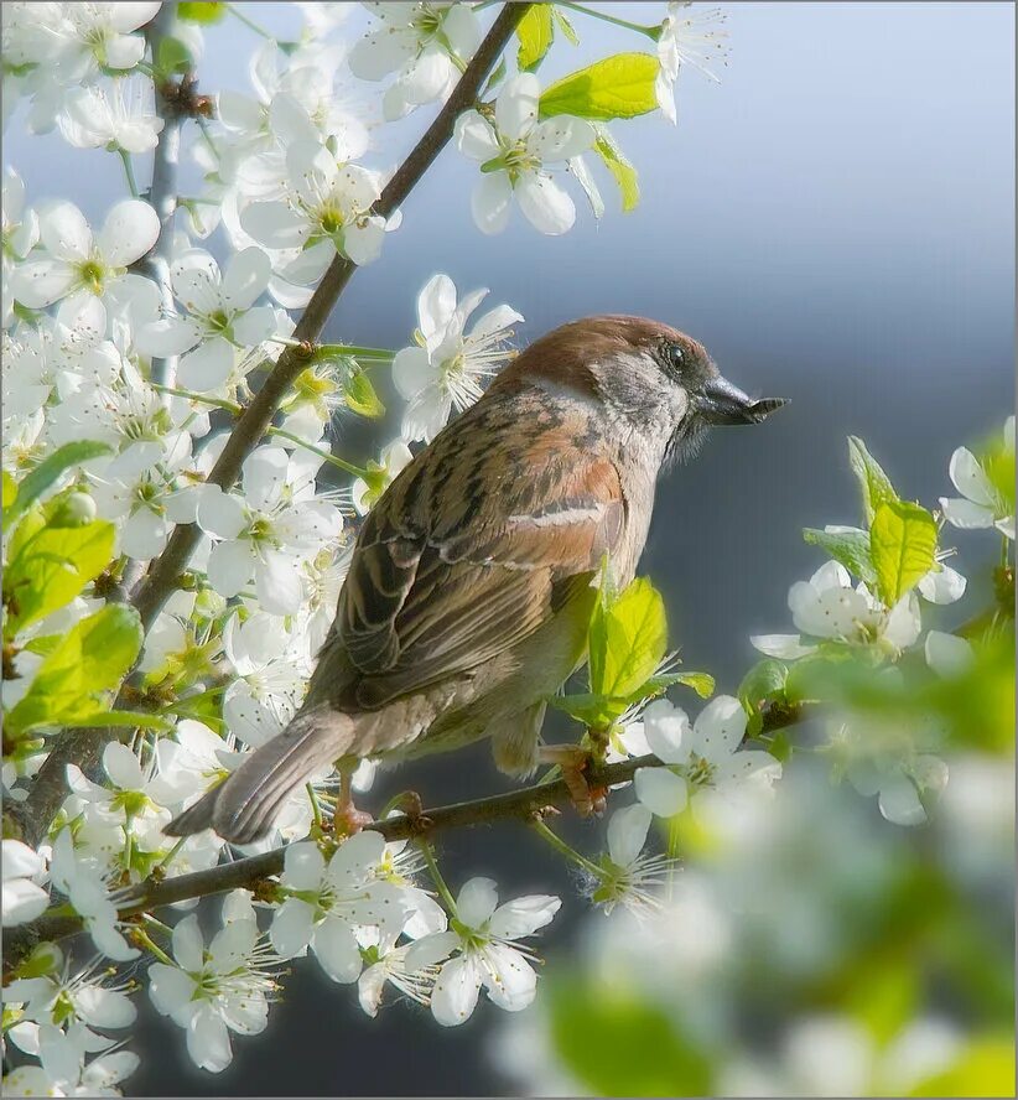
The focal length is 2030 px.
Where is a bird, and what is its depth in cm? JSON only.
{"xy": [493, 563], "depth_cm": 35.4}
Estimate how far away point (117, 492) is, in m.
0.286
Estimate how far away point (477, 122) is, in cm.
28.1
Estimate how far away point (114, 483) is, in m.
0.286
